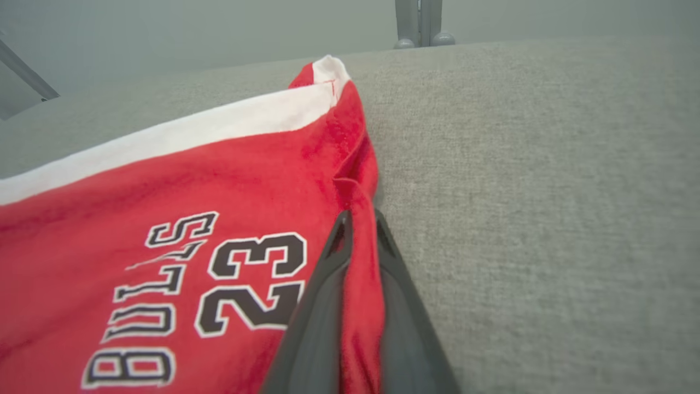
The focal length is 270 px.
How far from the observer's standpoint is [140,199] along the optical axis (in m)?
0.112

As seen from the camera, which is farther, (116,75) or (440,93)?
(116,75)

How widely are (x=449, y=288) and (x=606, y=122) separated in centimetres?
10.6

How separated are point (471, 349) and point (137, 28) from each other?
0.768 meters

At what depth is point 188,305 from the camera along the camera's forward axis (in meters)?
0.080

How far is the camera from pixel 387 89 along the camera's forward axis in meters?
0.164

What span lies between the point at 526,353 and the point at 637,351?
2.8 cm

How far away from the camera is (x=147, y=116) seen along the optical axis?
20.8 cm

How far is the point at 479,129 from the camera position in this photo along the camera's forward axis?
0.126m

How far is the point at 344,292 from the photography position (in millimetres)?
70

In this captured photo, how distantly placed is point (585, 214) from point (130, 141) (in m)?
0.194

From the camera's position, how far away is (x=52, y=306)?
8.5 centimetres

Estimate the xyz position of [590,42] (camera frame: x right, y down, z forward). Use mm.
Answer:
(153, -97, 164)

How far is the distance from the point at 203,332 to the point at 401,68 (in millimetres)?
181

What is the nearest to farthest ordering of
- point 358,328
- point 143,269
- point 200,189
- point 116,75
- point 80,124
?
point 358,328 < point 143,269 < point 200,189 < point 80,124 < point 116,75

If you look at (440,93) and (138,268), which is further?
(440,93)

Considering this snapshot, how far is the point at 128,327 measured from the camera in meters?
0.078

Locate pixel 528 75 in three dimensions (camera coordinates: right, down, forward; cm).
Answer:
(10.0, -6.8, 15.0)

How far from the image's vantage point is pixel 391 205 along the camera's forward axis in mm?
108

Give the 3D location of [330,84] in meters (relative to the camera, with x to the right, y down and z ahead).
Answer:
(-0.009, -0.054, 0.130)

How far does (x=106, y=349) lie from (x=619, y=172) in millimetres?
180

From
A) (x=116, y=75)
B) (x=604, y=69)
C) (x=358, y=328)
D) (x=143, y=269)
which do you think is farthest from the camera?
(x=116, y=75)

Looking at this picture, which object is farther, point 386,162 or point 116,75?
point 116,75
